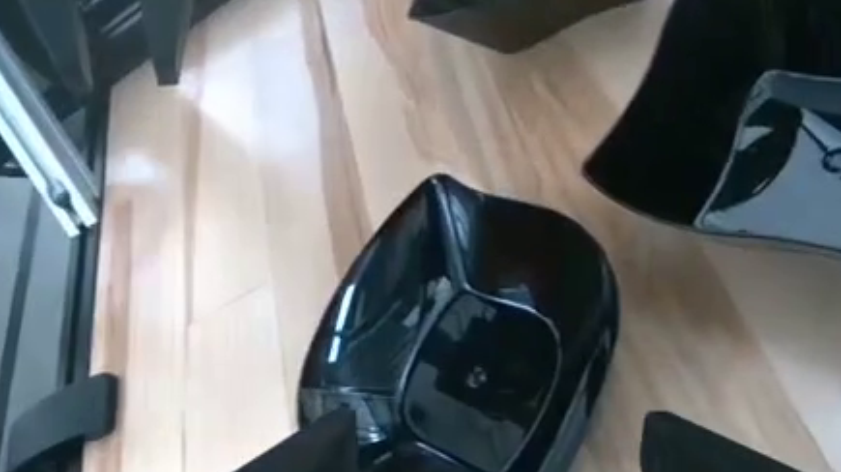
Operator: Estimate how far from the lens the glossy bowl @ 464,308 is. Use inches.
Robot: 6.3 in.
